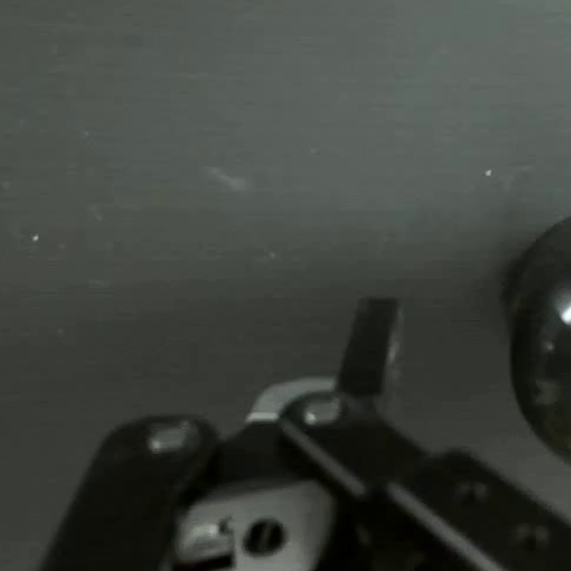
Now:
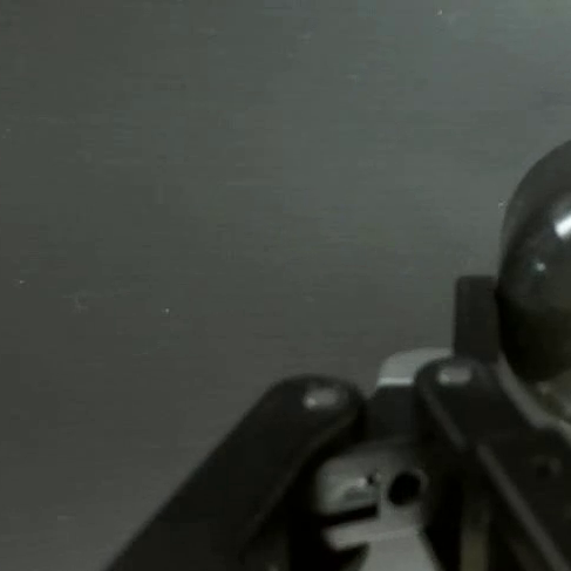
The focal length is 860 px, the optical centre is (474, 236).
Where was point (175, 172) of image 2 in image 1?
hidden
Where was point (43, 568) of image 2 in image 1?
out of view
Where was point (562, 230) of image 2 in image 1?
moved
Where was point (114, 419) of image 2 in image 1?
out of view
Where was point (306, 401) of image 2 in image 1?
on the gripper
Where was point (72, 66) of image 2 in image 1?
out of view
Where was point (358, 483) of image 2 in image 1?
on the gripper
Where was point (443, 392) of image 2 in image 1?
on the gripper
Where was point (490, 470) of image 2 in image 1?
on the gripper
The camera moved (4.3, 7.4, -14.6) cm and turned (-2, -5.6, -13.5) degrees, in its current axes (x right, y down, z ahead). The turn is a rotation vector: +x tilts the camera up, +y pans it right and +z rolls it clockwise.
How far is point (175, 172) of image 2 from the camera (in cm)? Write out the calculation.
In image 1: hidden, so can't triangulate
Depth ≈ 39.7 cm
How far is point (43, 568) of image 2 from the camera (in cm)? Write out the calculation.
In image 1: out of view, so can't triangulate
Depth ≈ 47.6 cm
